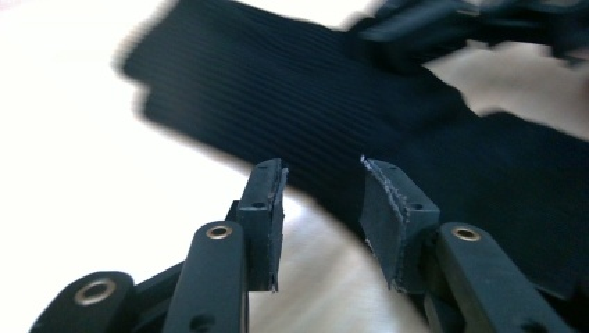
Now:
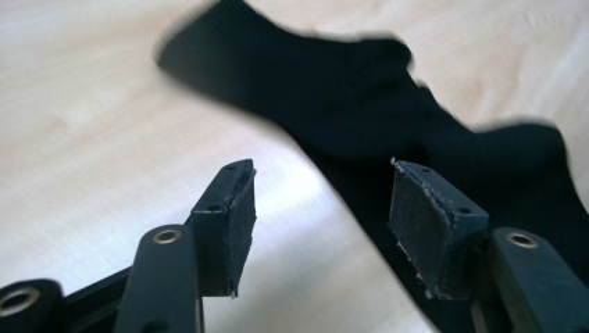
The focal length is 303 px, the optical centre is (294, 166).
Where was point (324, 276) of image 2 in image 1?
hidden
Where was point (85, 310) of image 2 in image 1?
on the gripper
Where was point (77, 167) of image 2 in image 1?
out of view
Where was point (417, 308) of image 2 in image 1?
[351, 237]
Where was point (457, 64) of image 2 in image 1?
out of view
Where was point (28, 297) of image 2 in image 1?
on the gripper
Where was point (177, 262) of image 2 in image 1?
on the gripper
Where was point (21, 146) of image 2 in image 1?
out of view
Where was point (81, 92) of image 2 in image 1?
out of view
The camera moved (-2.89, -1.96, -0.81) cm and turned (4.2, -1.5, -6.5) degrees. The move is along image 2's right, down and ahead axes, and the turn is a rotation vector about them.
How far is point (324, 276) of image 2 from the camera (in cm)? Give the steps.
Same point in image 1: hidden, so can't triangulate
Depth by eye: about 12.8 cm
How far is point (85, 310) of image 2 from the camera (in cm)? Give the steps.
Same point in image 1: it moves with the camera, so can't triangulate
Depth by eye: about 5.9 cm
